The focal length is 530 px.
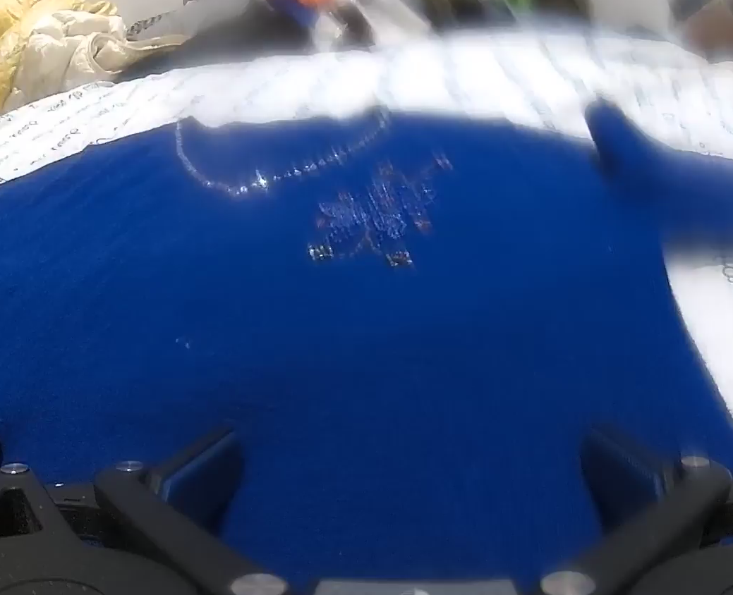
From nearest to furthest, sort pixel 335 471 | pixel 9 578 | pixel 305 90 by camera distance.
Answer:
pixel 9 578, pixel 335 471, pixel 305 90

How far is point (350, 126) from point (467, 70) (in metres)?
0.23

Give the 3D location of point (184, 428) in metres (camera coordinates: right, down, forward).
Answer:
(-0.056, 0.039, 0.150)

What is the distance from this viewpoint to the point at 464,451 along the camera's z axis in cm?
13.9

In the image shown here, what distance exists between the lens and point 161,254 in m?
0.24

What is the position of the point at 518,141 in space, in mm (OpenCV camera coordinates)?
(98, -104, 325)

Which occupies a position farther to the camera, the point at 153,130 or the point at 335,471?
the point at 153,130

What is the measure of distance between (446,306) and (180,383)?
0.318ft

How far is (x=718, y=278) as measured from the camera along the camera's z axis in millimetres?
203

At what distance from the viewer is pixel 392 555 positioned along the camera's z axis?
11.6 centimetres

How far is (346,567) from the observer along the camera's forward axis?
0.375ft

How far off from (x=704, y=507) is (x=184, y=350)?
0.538 ft

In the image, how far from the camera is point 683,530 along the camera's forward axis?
0.204 ft

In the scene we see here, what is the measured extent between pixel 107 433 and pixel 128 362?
0.03 metres

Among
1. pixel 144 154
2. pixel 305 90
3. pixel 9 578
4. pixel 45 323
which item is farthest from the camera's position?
pixel 305 90

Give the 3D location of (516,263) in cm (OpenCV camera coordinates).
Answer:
(6.0, -1.4, 20.7)

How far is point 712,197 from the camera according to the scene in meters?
0.24

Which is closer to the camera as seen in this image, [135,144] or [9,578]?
[9,578]

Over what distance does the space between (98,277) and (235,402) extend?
0.383 feet

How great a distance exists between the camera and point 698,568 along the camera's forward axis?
0.166 feet

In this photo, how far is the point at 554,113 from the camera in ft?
1.26

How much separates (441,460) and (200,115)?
408mm

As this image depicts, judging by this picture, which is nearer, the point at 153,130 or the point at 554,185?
the point at 554,185
